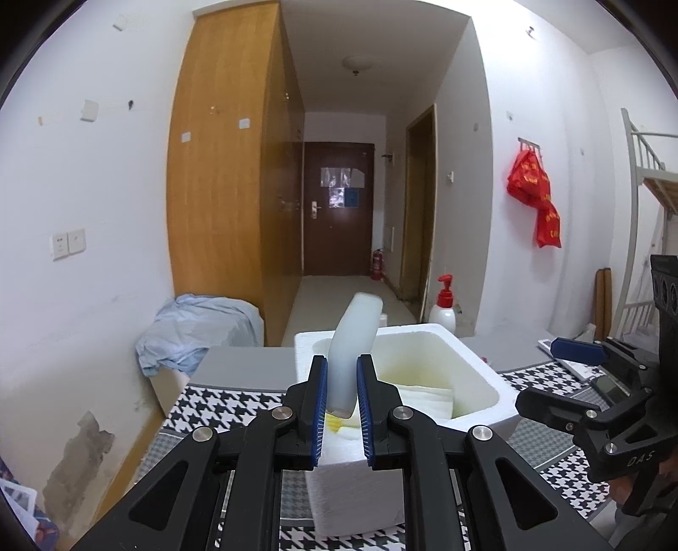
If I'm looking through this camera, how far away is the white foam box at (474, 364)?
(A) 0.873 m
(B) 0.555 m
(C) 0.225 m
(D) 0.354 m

(C) 0.225 m

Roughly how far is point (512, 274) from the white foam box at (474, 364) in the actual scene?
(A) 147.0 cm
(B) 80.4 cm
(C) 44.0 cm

(A) 147.0 cm

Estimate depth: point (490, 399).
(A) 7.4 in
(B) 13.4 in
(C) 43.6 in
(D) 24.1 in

(A) 7.4 in

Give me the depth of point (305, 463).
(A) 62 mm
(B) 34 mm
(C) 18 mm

(A) 62 mm

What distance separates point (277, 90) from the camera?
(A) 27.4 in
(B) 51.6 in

(B) 51.6 in

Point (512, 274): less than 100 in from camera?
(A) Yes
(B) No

(A) Yes

